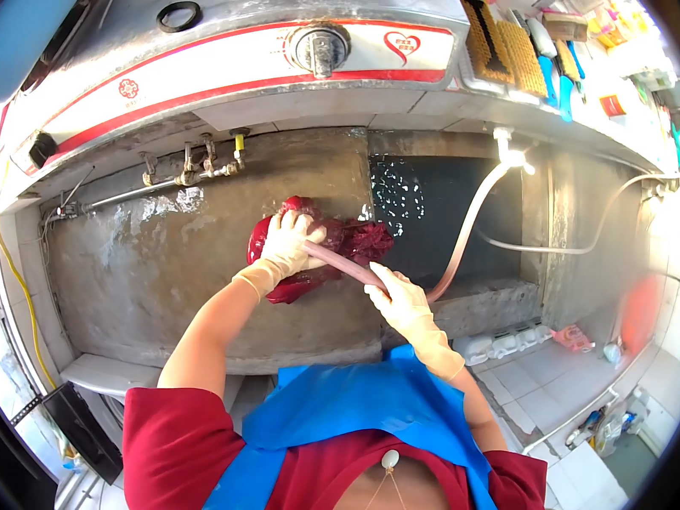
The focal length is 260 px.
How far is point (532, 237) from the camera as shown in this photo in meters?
0.752

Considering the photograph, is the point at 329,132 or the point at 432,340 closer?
the point at 432,340

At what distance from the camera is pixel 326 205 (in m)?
0.596

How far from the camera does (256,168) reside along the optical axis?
552 millimetres

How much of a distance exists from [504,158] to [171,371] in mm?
662

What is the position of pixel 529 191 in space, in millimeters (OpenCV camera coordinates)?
(694, -218, 746)

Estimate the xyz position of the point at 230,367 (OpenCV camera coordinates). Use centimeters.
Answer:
(-28.9, 30.8, 61.6)

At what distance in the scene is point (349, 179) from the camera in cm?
58.2

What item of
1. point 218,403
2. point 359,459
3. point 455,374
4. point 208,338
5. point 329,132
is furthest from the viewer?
point 329,132

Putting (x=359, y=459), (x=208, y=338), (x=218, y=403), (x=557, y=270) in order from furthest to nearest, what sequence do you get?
(x=557, y=270) > (x=208, y=338) > (x=218, y=403) > (x=359, y=459)

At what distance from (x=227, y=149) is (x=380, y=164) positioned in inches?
16.42

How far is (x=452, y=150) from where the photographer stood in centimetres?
63.1

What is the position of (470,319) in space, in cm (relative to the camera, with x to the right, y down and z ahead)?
(42.5, 20.9, 75.7)

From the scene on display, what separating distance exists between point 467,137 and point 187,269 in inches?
32.74

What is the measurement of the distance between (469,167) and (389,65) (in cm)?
61.4

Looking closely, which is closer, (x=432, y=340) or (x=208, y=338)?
(x=208, y=338)

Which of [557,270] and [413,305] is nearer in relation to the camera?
[413,305]

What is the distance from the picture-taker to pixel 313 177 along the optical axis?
571 millimetres

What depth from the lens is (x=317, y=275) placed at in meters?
0.578

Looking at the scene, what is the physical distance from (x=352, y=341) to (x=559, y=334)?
1.493m

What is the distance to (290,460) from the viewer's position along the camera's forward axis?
16.8 centimetres

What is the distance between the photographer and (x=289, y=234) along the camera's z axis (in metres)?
0.500

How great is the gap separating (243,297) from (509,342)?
61.10 inches
